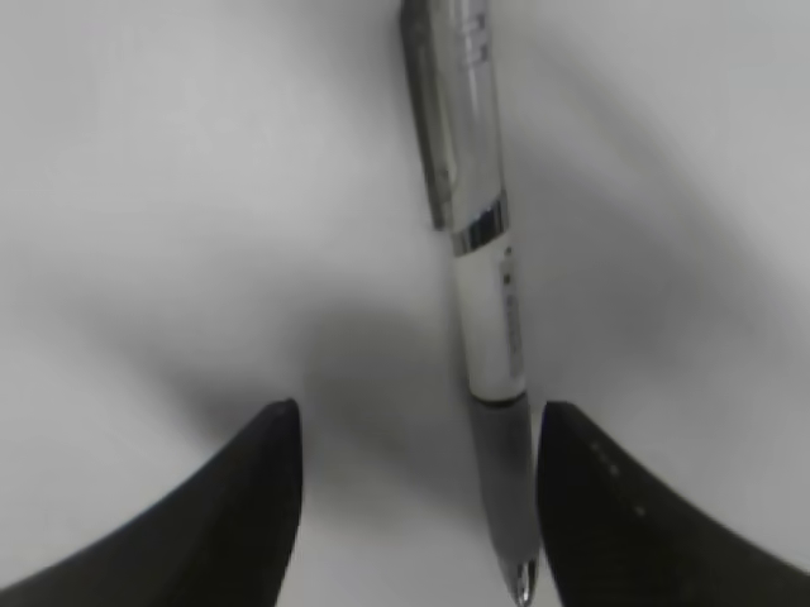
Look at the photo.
> I want to touch the pen at (487, 329). How should I move, in my own frame?
That's 1.3 cm to the right, 2.2 cm up and 0.6 cm forward.
